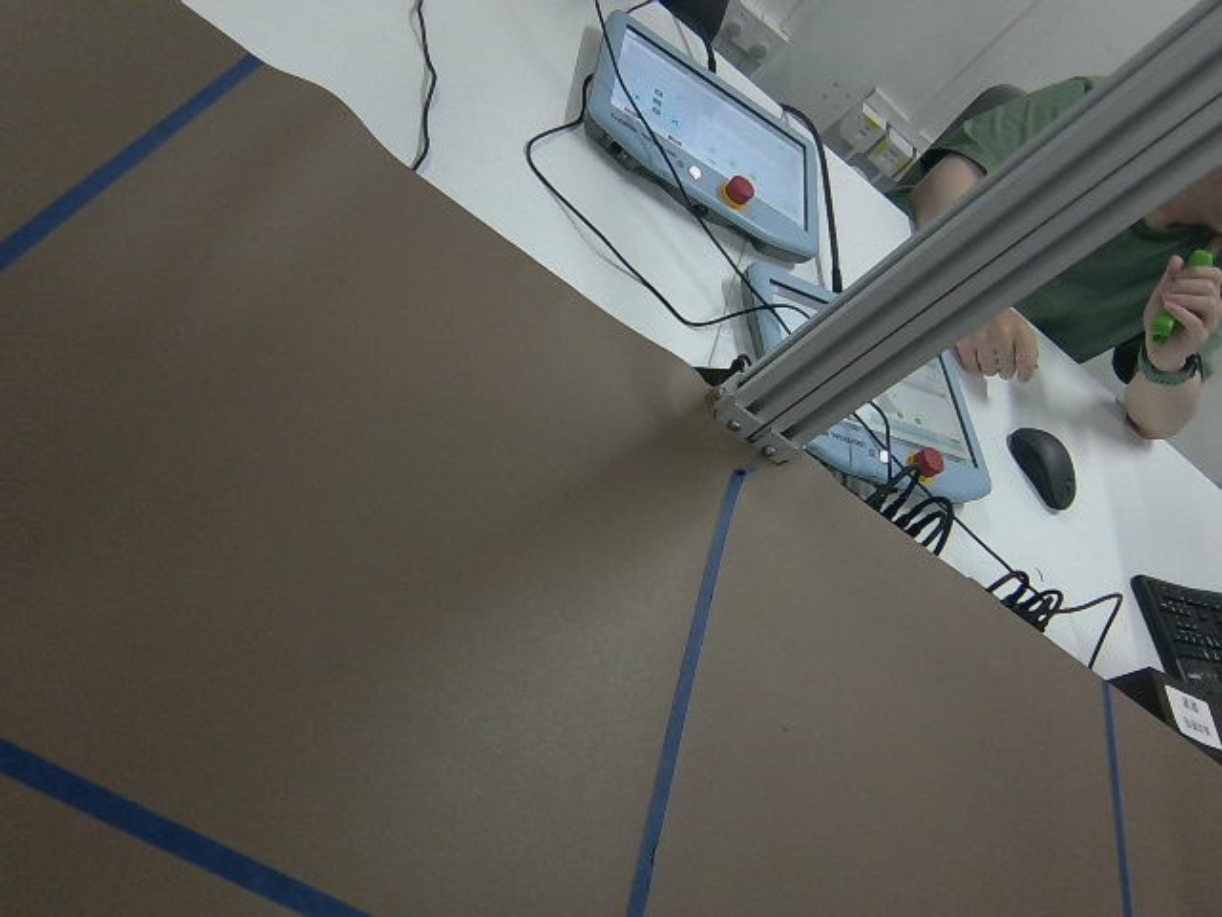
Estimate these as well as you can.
Suppose the keyboard at column 1180, row 616 gets nudged to the right in the picture; would it end up more centred? Format: JSON
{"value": "no"}
The keyboard at column 1180, row 616 would end up on which side, right or left, if the picture were turned through 180°? Format: JSON
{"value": "left"}
Which half of the photo could be discarded by mistake without losing the mouse, left or right? Format: JSON
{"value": "left"}
